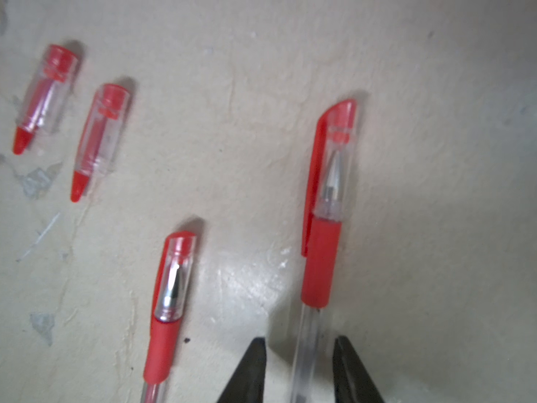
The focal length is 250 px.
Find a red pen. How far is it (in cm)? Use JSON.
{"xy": [104, 122], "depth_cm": 9.7}
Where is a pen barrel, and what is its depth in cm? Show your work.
Pixel: (324, 237)
Edge pixels: (313, 307), (327, 220)
Size in the image = √((327 − 313)² + (307 − 220)²) = 88 px
Real size ≈ 3.0 cm
Distance from the camera = focal length × real size ÷ size in the image = 250 × 3.0 ÷ 88 = 8.5 cm
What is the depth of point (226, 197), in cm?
9.8
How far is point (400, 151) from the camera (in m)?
0.084
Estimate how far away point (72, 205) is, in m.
0.114
